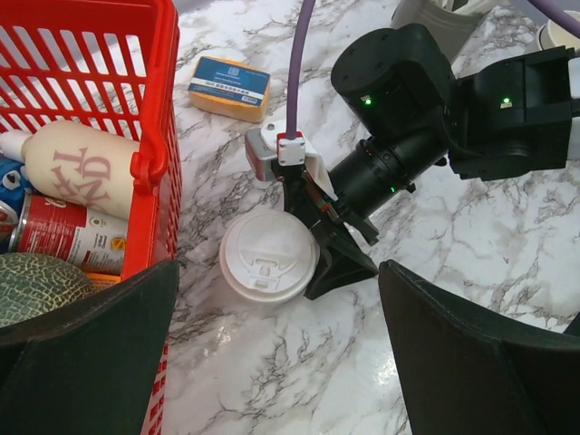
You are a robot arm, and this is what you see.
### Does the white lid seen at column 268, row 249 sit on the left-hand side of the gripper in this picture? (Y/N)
Y

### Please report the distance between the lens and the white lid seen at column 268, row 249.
~32 cm

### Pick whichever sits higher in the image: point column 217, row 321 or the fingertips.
The fingertips

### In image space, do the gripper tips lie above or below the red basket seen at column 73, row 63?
Below

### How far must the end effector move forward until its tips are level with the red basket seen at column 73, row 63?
~21 cm

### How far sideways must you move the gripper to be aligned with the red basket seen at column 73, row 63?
Left 18 cm

